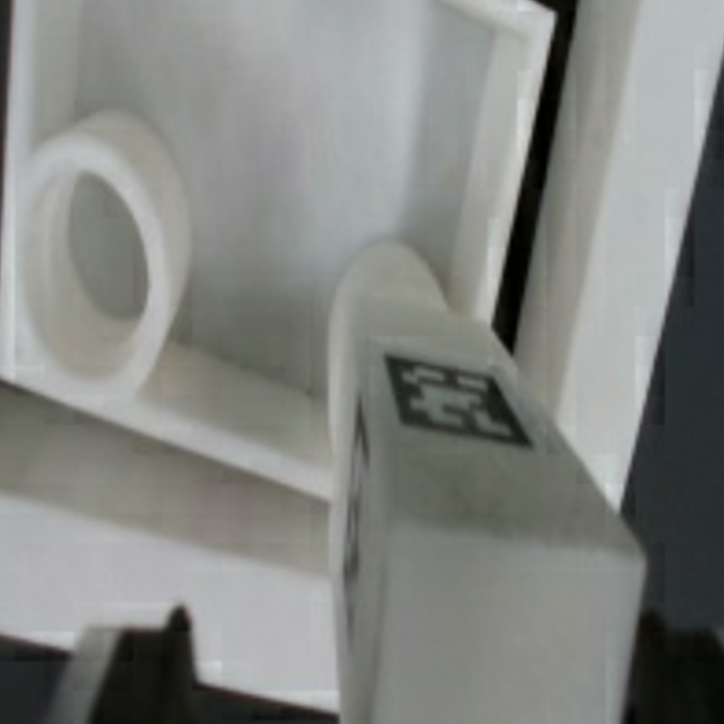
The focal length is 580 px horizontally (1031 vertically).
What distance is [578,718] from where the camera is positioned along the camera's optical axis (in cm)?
7.1

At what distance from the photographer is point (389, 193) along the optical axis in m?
0.15

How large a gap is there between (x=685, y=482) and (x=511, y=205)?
8.6 centimetres

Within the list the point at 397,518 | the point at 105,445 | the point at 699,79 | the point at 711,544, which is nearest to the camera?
the point at 397,518

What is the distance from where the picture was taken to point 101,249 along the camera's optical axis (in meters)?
0.14

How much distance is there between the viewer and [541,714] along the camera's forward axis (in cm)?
7.0

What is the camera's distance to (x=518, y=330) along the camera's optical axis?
157 millimetres

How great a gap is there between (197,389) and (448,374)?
69mm

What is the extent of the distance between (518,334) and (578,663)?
9.3 centimetres

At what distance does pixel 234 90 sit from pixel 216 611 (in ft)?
0.23

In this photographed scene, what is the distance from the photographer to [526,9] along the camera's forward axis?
124mm

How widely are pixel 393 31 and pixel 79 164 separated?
0.07 meters

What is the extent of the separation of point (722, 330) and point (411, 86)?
10.0cm

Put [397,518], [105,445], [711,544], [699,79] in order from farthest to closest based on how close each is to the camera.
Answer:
[711,544]
[105,445]
[699,79]
[397,518]

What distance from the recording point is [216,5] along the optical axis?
0.14m

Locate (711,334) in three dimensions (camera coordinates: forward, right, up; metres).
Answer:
(0.167, 0.101, 0.005)

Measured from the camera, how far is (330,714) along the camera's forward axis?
0.18m

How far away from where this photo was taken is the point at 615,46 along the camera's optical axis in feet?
0.41

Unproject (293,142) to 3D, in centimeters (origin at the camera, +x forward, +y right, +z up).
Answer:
(14.5, -1.7, 3.1)

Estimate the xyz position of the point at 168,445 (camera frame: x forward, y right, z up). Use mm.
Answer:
(150, -49, -12)

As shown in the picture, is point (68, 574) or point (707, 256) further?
point (707, 256)
